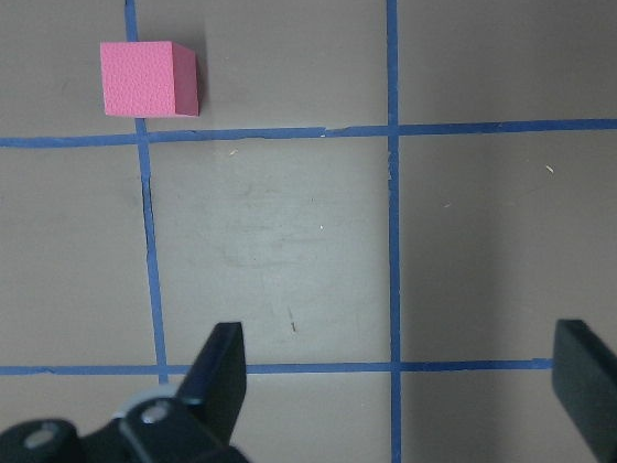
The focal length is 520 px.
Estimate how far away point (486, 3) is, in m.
0.467
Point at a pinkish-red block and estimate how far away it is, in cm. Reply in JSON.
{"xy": [148, 75], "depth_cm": 42.6}
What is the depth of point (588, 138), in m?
0.484
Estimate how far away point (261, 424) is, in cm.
53.8
